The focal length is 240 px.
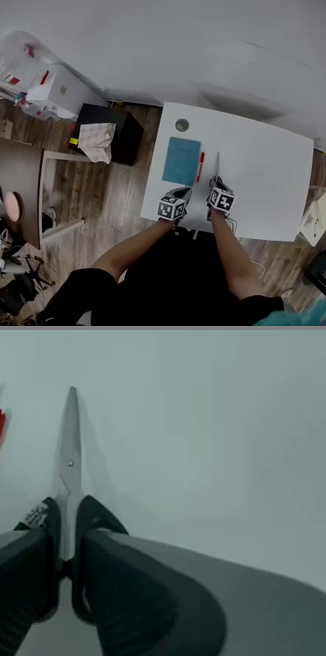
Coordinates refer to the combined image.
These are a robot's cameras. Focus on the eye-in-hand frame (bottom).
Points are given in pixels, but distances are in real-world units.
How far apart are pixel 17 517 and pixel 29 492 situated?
20 millimetres

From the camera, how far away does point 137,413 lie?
180 mm

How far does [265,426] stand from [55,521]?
0.153 metres

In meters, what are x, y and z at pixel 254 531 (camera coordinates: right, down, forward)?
(0.052, 0.023, 0.147)

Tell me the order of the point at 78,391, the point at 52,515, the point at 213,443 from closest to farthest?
the point at 52,515 < the point at 213,443 < the point at 78,391

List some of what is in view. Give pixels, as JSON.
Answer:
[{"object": "scissors", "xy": [71, 451]}]

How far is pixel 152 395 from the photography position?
18.7 cm

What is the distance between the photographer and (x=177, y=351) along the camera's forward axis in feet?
0.689

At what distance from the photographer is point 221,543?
0.473ft

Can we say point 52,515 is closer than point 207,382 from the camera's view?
Yes

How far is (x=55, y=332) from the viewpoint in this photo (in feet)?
0.779

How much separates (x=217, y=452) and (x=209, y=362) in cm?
9.5

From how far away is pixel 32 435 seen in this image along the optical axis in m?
0.171

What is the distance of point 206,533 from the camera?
0.146 meters

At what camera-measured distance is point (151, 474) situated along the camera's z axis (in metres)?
0.160

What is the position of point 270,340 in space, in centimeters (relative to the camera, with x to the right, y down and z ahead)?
(11.9, -13.9, 21.4)

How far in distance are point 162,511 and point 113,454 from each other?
5.1 centimetres

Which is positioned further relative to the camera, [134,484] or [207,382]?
[207,382]
